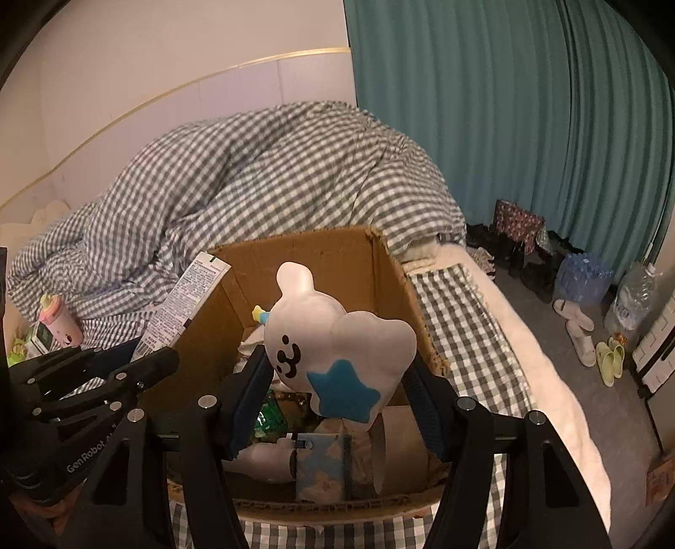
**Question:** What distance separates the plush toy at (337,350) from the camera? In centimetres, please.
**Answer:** Around 8.5 centimetres

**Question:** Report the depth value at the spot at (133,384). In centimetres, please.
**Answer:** Around 9.9 centimetres

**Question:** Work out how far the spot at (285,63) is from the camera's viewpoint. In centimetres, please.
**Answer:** Around 83.7 centimetres

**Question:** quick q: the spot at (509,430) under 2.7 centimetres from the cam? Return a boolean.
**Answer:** False

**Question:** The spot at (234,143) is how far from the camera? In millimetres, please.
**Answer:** Around 383 millimetres

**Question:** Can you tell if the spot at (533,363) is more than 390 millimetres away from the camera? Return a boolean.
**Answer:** False

